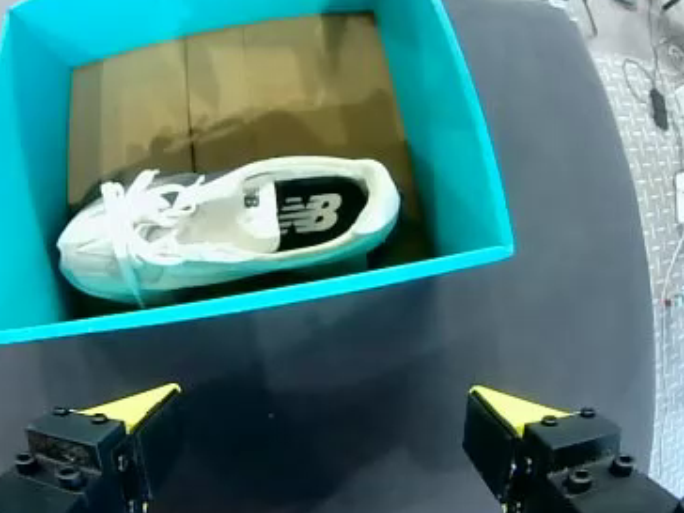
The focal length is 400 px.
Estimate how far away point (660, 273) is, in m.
1.208
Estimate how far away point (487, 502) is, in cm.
34.7
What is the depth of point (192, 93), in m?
0.365
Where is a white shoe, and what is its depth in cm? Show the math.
Position in the image: (232, 220)
Opposite edges: (218, 174), (240, 281)
Size in the image = sqrt((240 - 218)^2 + (281 - 174)^2) = 109 px
Physical size ≈ 7.5 cm
Depth = focal length * physical size / size in the image = 400 * 7.5 / 109 = 27.5 cm
